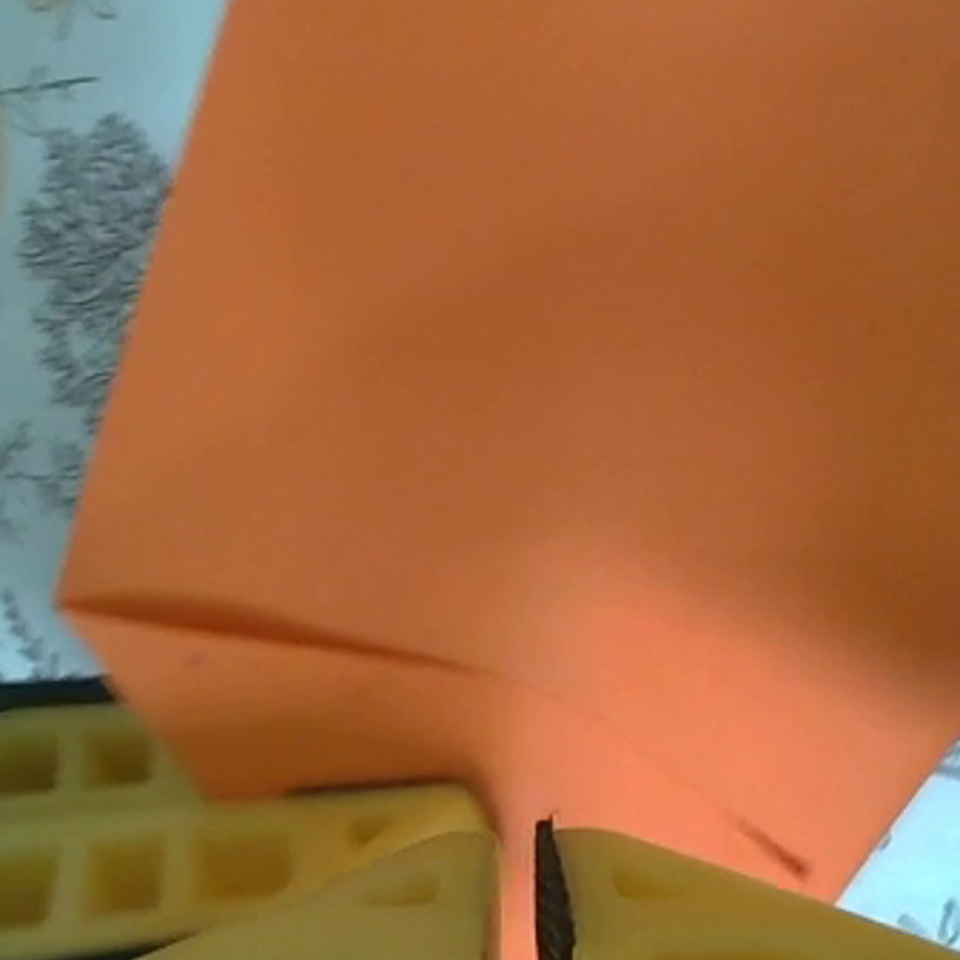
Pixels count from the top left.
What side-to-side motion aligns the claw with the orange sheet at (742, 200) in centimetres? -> right 2.0
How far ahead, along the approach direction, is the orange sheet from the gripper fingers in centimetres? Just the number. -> 3.4
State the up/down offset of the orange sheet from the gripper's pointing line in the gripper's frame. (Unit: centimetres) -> up 4.9
